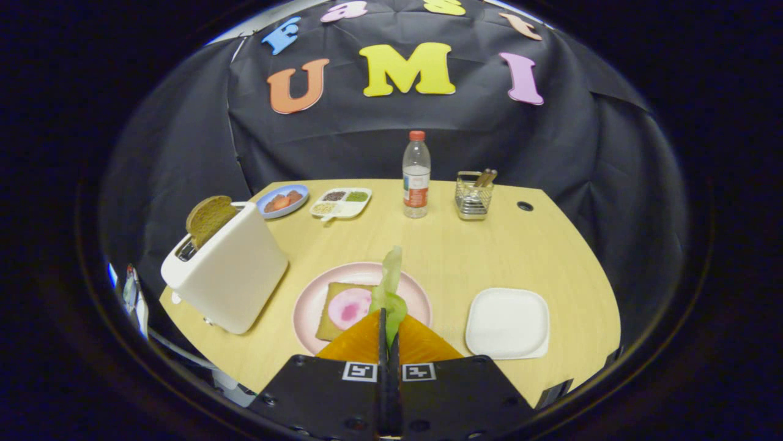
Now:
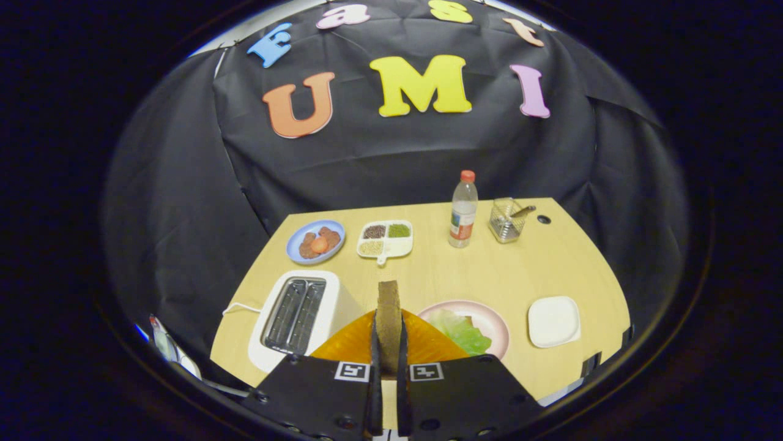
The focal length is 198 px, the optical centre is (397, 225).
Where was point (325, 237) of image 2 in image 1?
[290, 198]
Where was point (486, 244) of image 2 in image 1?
[444, 218]
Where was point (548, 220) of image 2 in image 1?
[530, 208]
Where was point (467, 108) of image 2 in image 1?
[450, 90]
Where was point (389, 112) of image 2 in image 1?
[373, 92]
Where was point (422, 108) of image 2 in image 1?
[404, 89]
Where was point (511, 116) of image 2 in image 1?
[498, 100]
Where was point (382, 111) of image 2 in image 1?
[366, 92]
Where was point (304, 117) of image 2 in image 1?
[298, 96]
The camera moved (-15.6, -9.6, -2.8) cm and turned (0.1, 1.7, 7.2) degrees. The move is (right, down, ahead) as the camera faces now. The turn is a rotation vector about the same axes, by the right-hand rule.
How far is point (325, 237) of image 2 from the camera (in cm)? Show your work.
In image 1: (290, 198)
Lens distortion: too large to triangulate
Depth by eye ≈ 60.7 cm
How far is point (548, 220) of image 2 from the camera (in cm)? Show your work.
In image 1: (530, 208)
Lens distortion: too large to triangulate
Depth by eye ≈ 57.4 cm
